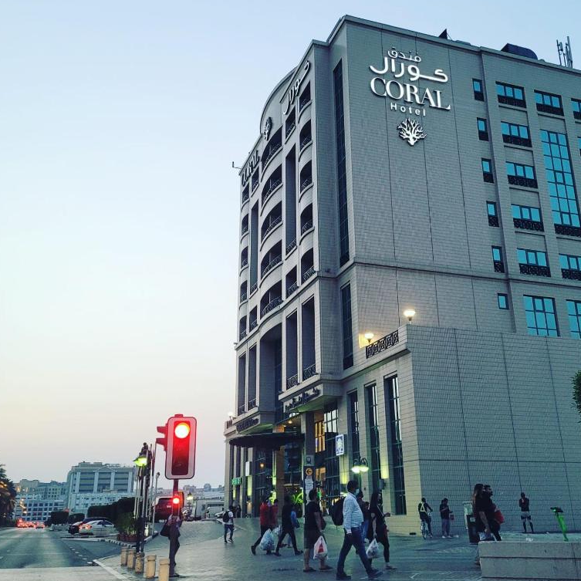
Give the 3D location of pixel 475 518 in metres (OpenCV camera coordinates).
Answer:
(4.61, 5.66, 15.91)

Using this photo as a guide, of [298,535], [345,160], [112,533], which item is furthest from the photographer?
[112,533]

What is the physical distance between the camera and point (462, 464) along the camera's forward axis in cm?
3170

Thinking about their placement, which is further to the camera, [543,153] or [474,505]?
[543,153]

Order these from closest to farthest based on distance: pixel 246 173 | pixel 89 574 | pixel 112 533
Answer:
1. pixel 89 574
2. pixel 112 533
3. pixel 246 173

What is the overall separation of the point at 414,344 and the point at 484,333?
461 centimetres

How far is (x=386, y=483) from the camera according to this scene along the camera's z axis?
3394 centimetres

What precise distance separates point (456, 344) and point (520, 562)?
2356 cm

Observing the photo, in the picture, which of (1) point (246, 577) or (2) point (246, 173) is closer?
(1) point (246, 577)

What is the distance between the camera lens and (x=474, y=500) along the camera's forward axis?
15.9 m

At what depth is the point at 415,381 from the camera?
32.4 meters

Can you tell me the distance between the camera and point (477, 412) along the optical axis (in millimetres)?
32936

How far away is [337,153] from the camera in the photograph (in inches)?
1791

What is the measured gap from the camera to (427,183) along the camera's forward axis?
4346cm

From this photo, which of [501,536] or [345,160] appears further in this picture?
[345,160]

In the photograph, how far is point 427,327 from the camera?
1322 inches

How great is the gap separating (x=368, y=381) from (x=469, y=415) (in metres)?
6.50

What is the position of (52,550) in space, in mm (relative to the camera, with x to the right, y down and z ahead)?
(-11688, 12789, 31452)

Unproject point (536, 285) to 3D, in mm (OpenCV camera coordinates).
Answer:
(16869, -316, 43803)

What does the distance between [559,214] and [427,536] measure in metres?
27.7

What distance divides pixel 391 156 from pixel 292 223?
10.8m

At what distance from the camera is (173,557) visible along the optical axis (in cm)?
1718

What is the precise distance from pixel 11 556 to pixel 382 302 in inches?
950
